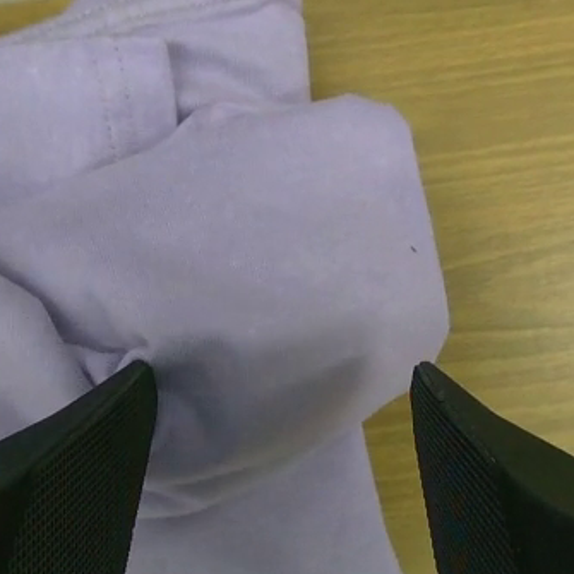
Question: How far is the lavender cloth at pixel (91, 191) beyond where the jaws currently end, along the gripper axis?
Answer: around 4.4 centimeters

Question: What lateral offset do the fingertips have to make up to be aligned with the lavender cloth?
Answer: 4.7 centimeters to the left

